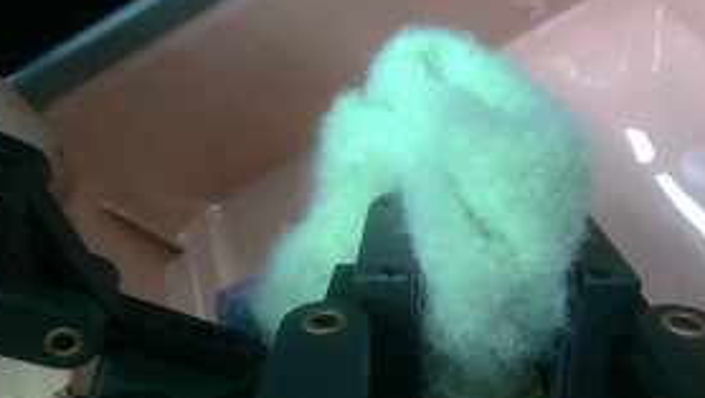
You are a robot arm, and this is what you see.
1. Is the spot at (374, 89) less than 20 cm out from the lens? Answer yes or no.
yes
2. How much depth separates the spot at (620, 242) from the spot at (275, 120)?
approx. 4.5 cm
3. What's the depth to the spot at (287, 128)?
approx. 21.8 cm
4. Camera distance of the spot at (249, 8)?
approx. 17.6 cm
5. What is the distance between the camera and the spot at (254, 305)?
approx. 9.7 cm
6. depth of the spot at (457, 229)
approx. 7.2 cm
7. Measure how far the spot at (275, 120) and the spot at (249, 8) are from each other.
approx. 4.7 cm
